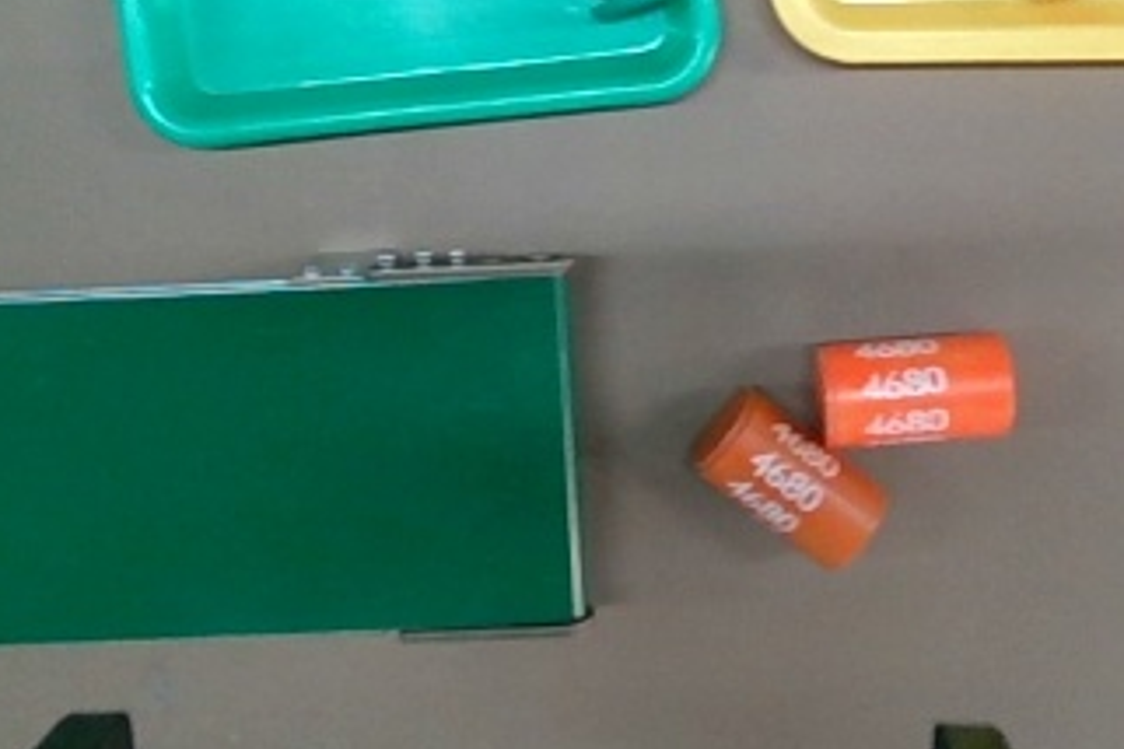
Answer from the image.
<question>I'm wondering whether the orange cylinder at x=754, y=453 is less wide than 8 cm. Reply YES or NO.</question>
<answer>YES</answer>
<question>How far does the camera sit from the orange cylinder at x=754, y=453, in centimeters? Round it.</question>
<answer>Roughly 59 cm.</answer>
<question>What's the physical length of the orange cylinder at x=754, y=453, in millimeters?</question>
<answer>87 mm.</answer>
